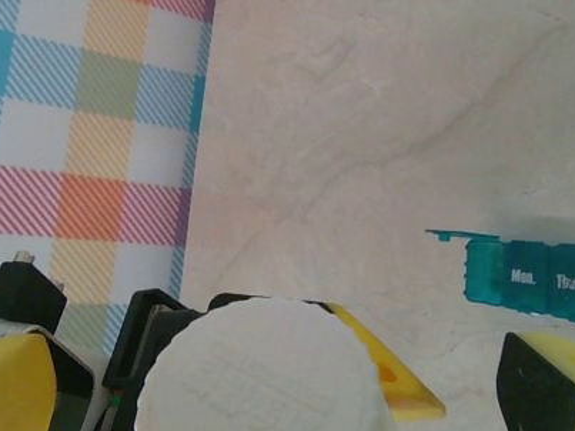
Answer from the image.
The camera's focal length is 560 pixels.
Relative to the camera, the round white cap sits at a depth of nine centimetres.
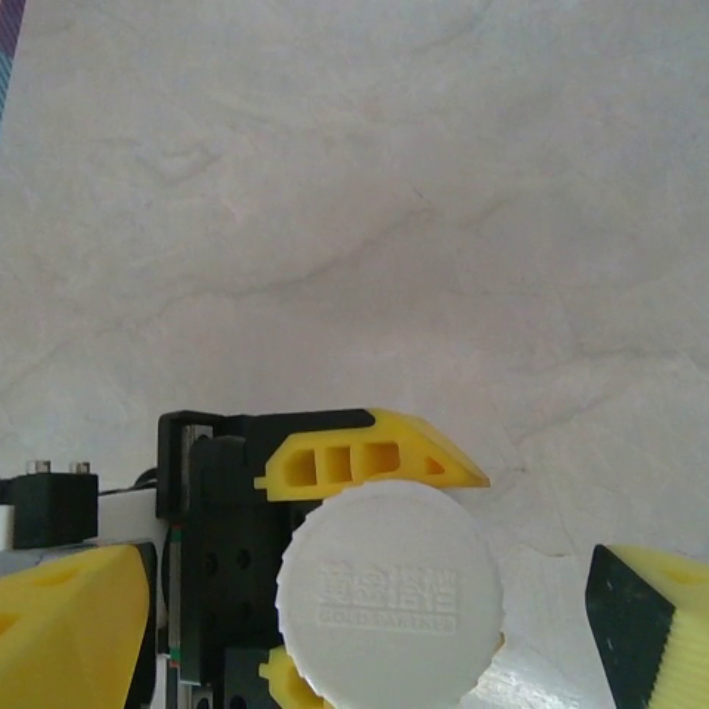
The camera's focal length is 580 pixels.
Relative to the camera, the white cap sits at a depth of ten centimetres.
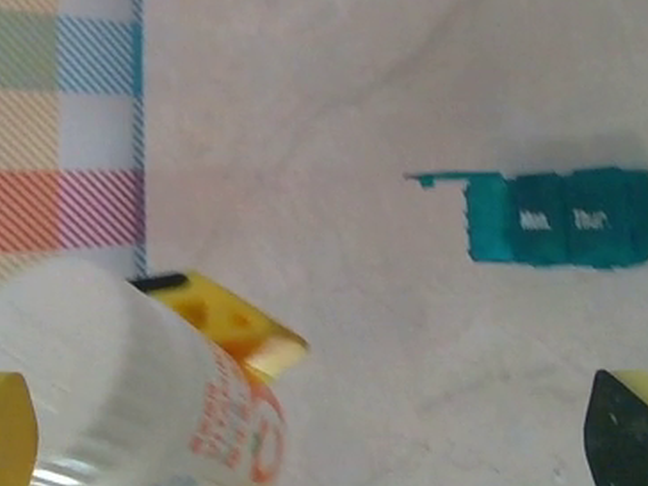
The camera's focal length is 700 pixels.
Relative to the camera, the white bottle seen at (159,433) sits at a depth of thirteen centimetres.
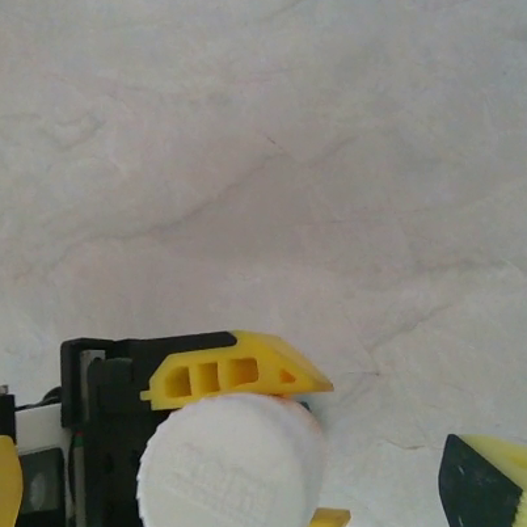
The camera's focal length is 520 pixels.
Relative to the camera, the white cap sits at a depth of twelve centimetres.
